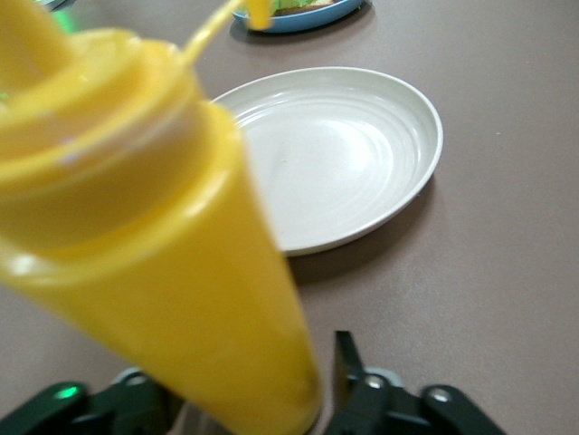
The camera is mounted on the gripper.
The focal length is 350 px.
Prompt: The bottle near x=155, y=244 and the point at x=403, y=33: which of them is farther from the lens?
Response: Looks like the point at x=403, y=33.

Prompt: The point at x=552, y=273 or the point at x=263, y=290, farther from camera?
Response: The point at x=552, y=273 is farther.

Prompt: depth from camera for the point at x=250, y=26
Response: Around 18.2 inches.

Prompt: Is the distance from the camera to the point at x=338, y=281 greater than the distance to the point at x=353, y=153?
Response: nope

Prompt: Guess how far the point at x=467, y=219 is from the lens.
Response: About 8.1 inches from the camera.

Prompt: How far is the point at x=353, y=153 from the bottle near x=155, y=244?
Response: I get 8.4 inches.

